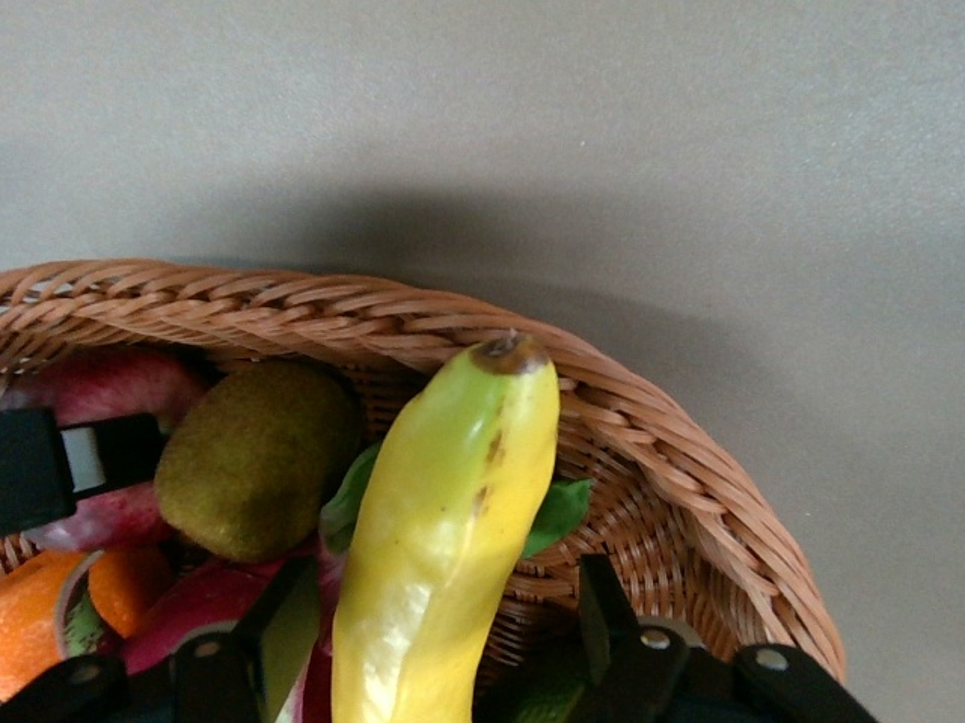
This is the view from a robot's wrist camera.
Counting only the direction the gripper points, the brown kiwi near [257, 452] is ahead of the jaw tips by 0.8 in.
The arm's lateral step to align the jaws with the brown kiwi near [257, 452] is 2.4 in left.
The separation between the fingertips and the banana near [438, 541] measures 1.9 in.
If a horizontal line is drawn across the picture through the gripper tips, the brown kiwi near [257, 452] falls above it.
